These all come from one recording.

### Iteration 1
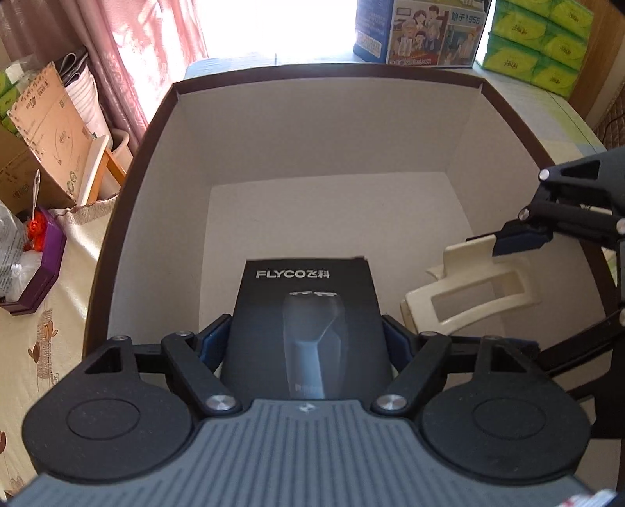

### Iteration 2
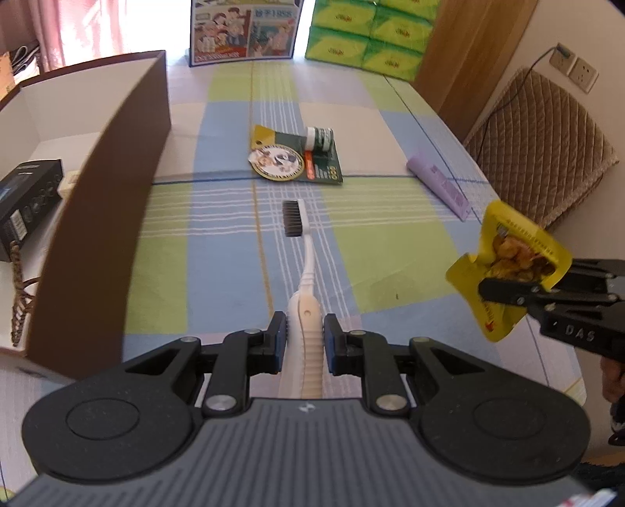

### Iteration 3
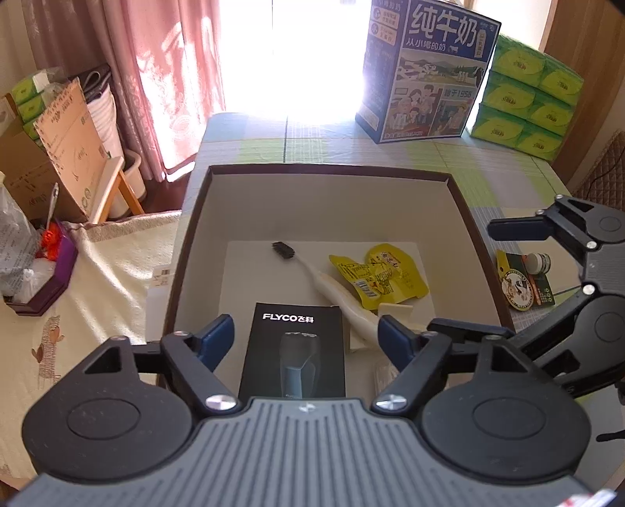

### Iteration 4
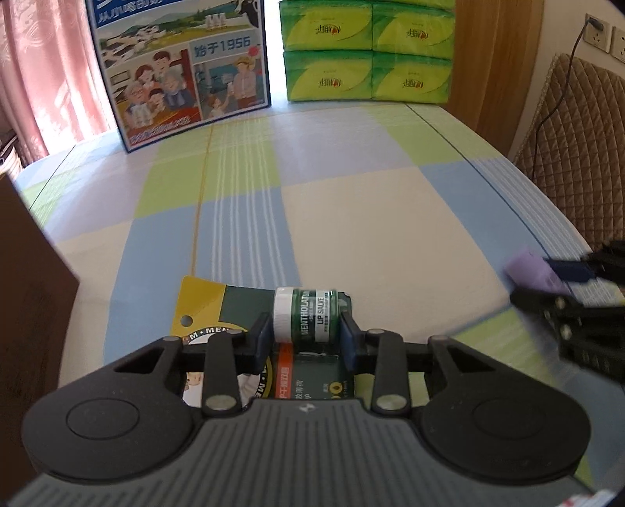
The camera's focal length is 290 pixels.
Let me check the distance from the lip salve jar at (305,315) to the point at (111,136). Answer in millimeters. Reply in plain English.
Around 471 mm, point to point.
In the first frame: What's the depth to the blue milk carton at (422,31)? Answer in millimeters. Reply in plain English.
Somewhere near 321 mm.
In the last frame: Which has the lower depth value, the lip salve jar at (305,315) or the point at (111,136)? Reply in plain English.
The lip salve jar at (305,315) is nearer the lens.
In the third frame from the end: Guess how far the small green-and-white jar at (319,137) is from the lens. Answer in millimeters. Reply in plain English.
Close to 339 mm.
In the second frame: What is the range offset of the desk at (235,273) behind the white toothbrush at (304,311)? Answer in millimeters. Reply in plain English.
Roughly 108 mm.
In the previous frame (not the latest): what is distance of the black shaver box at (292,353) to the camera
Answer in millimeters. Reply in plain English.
The depth is 217 mm.
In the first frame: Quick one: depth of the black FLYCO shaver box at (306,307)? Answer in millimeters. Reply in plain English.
Depth: 152 mm.
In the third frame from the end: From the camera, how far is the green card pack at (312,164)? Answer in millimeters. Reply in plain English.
The depth is 346 mm.
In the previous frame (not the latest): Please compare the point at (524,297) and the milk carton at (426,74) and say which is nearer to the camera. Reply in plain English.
The point at (524,297) sits closer.
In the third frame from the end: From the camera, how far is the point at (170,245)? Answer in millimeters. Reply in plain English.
252 mm or so.
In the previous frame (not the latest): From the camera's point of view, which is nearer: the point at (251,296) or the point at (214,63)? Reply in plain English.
The point at (251,296), by the look of it.
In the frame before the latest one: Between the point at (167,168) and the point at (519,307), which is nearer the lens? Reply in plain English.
Pretty sure it's the point at (519,307).
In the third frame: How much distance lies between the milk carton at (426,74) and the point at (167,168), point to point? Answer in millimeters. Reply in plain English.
About 1481 mm, straight-line.
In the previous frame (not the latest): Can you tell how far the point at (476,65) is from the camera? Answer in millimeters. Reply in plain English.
It's 380 mm away.
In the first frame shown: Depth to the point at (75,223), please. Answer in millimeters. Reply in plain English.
600 mm, roughly.
